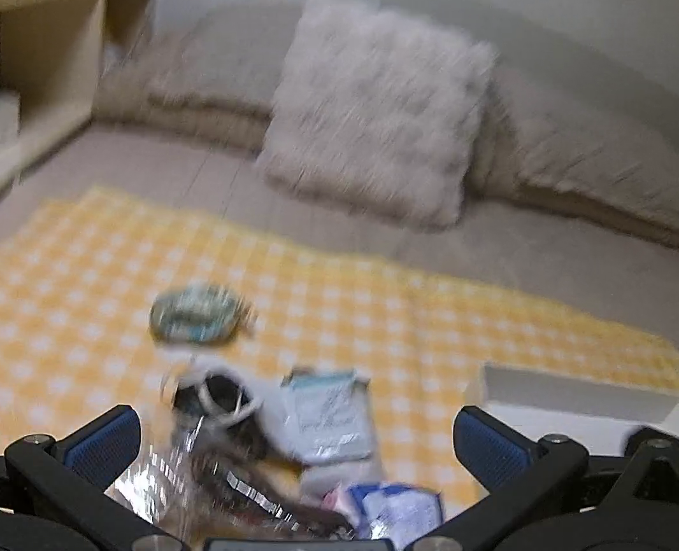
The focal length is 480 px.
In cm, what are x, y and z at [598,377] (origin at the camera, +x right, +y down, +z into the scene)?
(35.0, 13.1, 55.9)

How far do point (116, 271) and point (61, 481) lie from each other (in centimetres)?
47.2

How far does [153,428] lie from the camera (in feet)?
1.154

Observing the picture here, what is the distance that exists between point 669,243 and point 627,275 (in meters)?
0.347

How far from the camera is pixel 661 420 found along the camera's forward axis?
1.630ft

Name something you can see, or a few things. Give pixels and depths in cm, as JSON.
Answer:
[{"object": "yellow checked cloth", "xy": [44, 293], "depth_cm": 42.7}, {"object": "soft packets", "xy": [329, 421], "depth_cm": 38.9}]

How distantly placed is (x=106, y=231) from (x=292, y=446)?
0.369m

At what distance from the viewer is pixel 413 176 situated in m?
0.753

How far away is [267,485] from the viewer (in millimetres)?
278

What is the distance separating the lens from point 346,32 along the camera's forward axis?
2.409ft

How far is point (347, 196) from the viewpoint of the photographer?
2.523 feet

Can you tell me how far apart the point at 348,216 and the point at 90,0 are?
646 millimetres

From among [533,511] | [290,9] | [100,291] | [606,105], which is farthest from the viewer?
[606,105]

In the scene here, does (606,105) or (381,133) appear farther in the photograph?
(606,105)

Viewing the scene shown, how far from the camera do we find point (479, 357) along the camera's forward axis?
1.783 ft

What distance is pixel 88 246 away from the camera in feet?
1.676

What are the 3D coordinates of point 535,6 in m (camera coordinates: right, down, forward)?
(0.543, -0.730, 1.060)

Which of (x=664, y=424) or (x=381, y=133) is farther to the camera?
(x=381, y=133)
